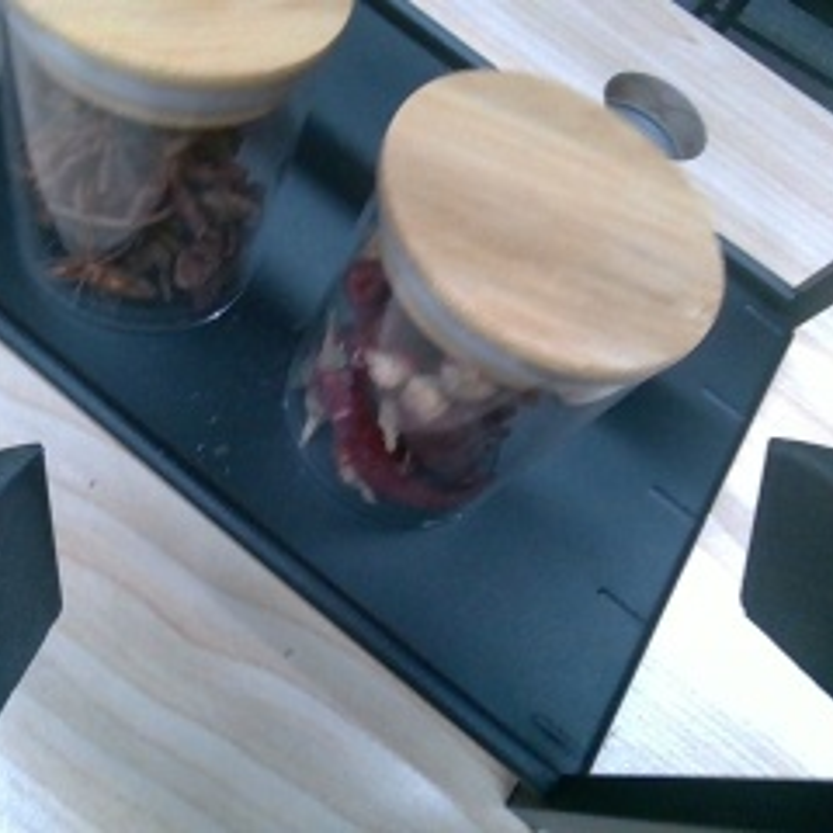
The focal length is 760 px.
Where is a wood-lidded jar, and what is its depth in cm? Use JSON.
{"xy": [525, 293], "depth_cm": 12.3}
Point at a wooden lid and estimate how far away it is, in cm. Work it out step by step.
Location: (546, 227)
Endpoints: (384, 150), (706, 329)
Span in pixels = sqrt((706 - 384)**2 + (329 - 150)**2) = 368 px
Real span ~ 6.4 cm
Depth = focal length * real span / span in pixels = 760 * 6.4 / 368 = 13.2 cm
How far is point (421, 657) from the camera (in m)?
0.180
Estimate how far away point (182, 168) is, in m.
0.150
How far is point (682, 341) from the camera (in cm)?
12.8
